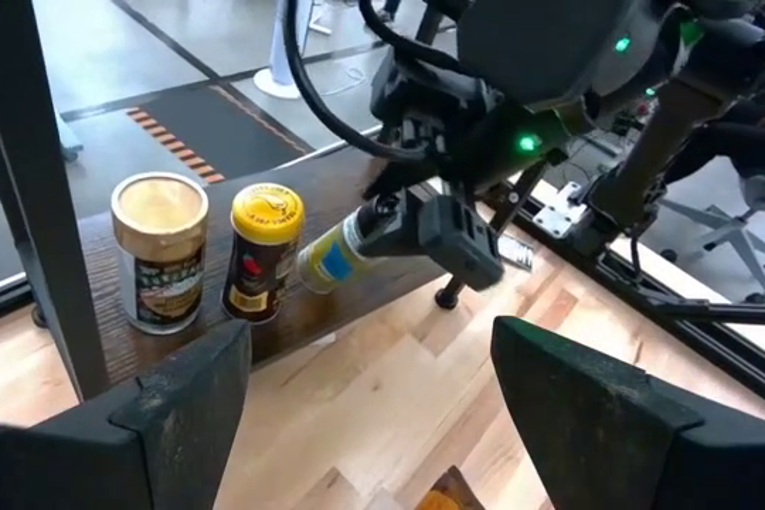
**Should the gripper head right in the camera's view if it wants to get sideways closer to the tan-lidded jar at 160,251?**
no

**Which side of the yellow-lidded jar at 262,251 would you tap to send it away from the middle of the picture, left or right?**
right

